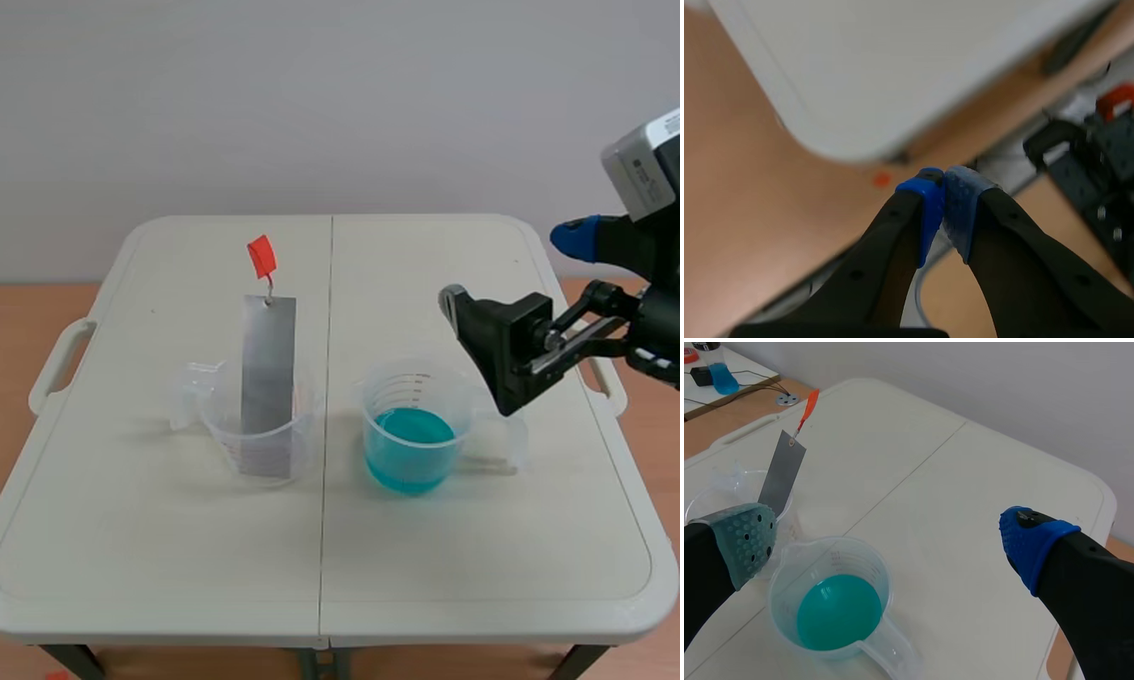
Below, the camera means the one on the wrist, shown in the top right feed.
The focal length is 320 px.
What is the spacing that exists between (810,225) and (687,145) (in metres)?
0.246

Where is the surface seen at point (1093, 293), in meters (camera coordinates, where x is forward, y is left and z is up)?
(0.062, -0.037, -0.025)

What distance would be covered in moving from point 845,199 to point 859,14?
11.14 inches

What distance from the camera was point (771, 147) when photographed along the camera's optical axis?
481 mm

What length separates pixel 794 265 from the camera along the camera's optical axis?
47.1 cm

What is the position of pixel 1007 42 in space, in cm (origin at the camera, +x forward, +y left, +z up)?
(21.7, -6.7, 8.7)

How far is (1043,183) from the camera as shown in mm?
414

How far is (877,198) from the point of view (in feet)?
1.496

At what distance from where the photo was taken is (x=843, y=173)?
0.465 meters

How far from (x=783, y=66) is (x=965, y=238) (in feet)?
0.656

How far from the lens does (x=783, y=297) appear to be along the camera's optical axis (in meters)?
0.487

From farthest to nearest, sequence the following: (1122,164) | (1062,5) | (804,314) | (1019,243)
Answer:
(1122,164) → (1062,5) → (1019,243) → (804,314)

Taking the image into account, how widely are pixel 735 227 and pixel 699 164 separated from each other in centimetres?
11.6

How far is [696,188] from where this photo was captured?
1.644 ft

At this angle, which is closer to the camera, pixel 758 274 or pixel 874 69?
pixel 874 69

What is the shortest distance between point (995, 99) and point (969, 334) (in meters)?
0.318

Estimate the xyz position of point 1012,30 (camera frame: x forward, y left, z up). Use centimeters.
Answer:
(21.7, -7.1, 9.5)

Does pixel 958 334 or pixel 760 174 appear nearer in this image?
pixel 958 334

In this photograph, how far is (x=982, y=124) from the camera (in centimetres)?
43.9

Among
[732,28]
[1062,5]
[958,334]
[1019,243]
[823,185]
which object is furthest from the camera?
[823,185]

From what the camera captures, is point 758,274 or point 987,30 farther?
point 758,274

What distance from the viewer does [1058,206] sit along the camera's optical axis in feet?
1.335

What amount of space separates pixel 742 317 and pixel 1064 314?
543 millimetres
